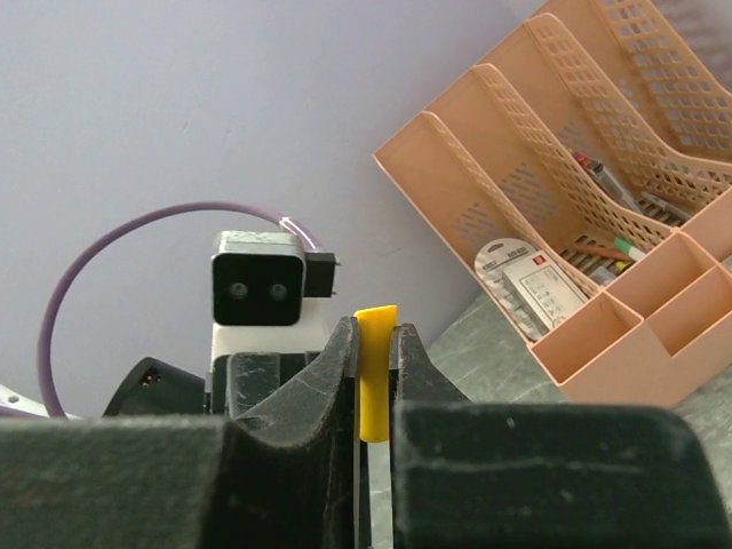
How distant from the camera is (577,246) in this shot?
634 millimetres

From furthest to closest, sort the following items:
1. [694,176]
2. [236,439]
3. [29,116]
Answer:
[29,116], [694,176], [236,439]

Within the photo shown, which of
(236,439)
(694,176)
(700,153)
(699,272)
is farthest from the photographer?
(700,153)

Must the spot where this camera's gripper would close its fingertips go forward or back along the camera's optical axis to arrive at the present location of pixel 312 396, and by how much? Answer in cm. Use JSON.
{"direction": "back", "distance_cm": 6.0}

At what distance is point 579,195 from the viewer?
1.940 ft

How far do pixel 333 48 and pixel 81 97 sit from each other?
1.036 ft

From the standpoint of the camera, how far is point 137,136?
638 mm

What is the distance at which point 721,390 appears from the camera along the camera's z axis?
369 mm

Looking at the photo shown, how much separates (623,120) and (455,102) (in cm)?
19.5

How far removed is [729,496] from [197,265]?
2.007 feet

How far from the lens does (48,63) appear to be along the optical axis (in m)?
0.60

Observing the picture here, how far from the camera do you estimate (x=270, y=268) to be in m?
0.23

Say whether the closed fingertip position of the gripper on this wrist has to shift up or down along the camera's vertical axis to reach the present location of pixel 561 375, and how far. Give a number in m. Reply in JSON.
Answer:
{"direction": "down", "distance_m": 0.075}

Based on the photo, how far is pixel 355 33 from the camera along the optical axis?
673 millimetres

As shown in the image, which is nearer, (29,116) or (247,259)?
(247,259)

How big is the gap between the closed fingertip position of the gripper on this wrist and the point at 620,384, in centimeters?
30.9

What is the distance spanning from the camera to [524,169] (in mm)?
626

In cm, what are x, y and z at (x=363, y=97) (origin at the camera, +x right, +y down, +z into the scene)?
(-0.3, -24.5, 68.9)

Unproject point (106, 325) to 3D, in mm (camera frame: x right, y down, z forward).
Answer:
(-332, 65, 662)

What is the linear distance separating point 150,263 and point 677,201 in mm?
650

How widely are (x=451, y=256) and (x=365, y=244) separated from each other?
136 mm

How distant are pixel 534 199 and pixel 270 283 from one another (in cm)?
49.3

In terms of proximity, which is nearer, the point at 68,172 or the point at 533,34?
the point at 533,34

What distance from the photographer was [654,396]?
38.5 cm

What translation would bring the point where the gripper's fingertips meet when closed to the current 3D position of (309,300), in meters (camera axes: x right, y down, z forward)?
(-0.033, -0.005, 0.100)

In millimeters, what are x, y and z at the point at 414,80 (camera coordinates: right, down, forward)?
(70, -276, 701)
